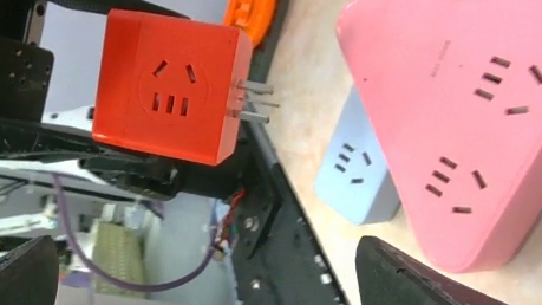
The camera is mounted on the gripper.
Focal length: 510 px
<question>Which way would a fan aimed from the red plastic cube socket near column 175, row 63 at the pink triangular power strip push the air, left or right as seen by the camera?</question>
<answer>right</answer>
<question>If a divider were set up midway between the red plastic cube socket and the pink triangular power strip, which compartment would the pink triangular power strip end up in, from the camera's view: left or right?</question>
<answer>right</answer>
